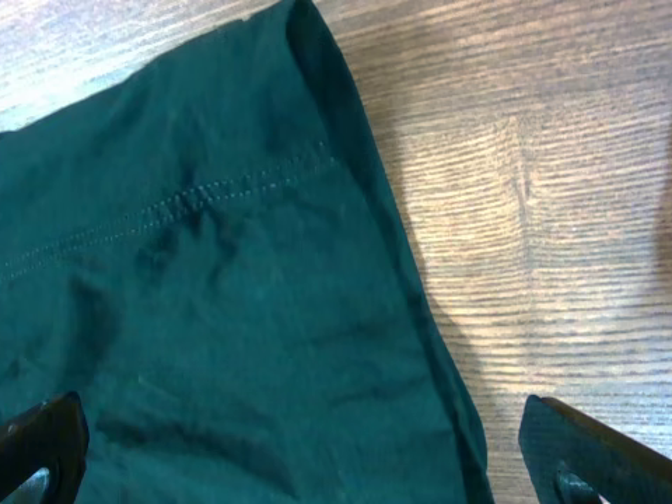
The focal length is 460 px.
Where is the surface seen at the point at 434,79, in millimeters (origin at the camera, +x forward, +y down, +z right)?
(171, -65, 37)

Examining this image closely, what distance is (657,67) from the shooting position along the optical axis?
0.501 ft

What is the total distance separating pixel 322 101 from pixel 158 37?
0.280 ft

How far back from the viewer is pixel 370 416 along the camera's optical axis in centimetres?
19.5

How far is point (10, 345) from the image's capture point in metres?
0.25

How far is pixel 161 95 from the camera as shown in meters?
0.20

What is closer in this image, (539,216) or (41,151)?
(539,216)

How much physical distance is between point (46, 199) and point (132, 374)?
102 millimetres

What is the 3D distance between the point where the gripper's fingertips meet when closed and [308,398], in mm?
111

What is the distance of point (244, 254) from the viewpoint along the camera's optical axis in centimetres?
20.2

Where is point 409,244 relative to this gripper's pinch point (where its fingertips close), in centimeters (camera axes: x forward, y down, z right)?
(8.7, -3.8, 3.4)

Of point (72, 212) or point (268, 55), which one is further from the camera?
point (72, 212)

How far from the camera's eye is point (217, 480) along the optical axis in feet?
0.73

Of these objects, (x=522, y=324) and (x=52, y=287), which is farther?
(x=52, y=287)

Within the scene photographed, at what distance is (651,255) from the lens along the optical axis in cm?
16.0

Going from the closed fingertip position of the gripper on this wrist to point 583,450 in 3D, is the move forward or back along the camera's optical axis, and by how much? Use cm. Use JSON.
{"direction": "back", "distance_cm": 1.8}

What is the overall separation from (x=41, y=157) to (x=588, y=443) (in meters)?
0.26

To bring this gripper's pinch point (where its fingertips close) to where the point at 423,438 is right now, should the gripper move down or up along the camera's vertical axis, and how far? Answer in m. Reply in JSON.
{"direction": "down", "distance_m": 0.042}

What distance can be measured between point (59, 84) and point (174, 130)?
2.89 inches

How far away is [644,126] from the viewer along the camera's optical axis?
0.15 m

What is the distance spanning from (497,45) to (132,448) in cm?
25.3

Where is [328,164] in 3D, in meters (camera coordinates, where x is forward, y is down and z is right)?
(0.187, -0.036, -0.003)

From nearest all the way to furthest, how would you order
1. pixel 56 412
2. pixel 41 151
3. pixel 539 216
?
pixel 56 412 < pixel 539 216 < pixel 41 151

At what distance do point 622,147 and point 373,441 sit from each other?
5.80 inches

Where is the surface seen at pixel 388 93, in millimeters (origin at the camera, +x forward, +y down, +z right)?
(176, -61, 20)

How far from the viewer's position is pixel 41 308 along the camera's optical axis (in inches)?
9.46

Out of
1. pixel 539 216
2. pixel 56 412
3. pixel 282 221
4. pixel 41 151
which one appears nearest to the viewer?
pixel 56 412
